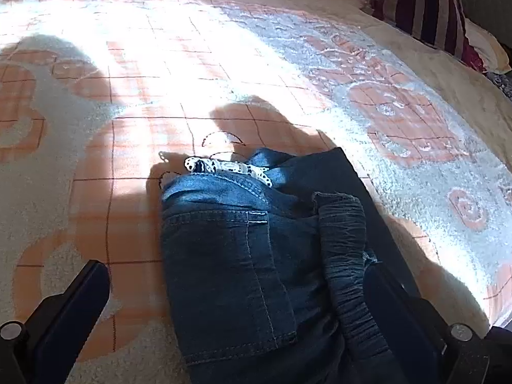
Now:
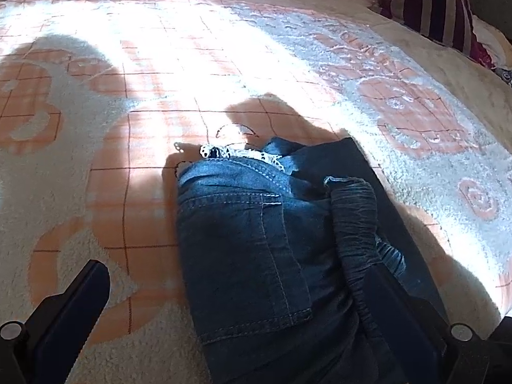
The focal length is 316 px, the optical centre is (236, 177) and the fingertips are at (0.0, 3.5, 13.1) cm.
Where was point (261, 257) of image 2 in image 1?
[246, 279]
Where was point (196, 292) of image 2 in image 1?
[181, 311]
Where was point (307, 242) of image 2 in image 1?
[293, 261]
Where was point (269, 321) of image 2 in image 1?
[253, 345]
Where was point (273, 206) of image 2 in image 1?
[259, 225]
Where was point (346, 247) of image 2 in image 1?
[333, 267]
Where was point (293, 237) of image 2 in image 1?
[279, 257]
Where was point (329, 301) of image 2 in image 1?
[315, 323]
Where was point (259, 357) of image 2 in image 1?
[243, 380]
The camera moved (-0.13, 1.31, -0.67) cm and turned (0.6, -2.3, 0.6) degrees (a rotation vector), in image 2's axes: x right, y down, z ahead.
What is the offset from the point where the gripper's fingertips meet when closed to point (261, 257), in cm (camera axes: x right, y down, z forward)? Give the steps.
Match in image 1: (246, 279)
Lens distortion: small
Corrected for the turn = (246, 279) rotated by (-0.6, 2.3, -0.6) degrees = (260, 283)
Parallax in y = 283 - 257 = 26 px
Pixels from centre = 283 - 177 = 106 px
Depth = (focal length * move down - pixels from centre * move ahead) / parallax = (316 * 1.31 - 106 * (-0.67)) / 26 = (413.96 - (-71.02)) / 26 = 484.98 / 26 = 18.7 cm
Right of the camera ≈ 1.5 cm
Down from the camera ≈ 4.9 cm
From the fingertips = (right, down, depth) - fingertips = (1.5, 4.9, 18.7) - (0.0, 3.5, 13.1) = (1.5, 1.4, 5.6) cm
If I closed now, would that point be between the fingertips? no
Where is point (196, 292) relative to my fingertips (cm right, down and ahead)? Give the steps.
Match in image 1: (181, 311)
Lens distortion: too large to triangulate
Depth ≈ 17.9 cm
Right of the camera ≈ -2.4 cm
Down from the camera ≈ 6.9 cm
From the fingertips = (right, down, depth) - fingertips = (-2.4, 6.9, 17.9) - (0.0, 3.5, 13.1) = (-2.4, 3.4, 4.8) cm
If I closed now, would that point be between the fingertips? no
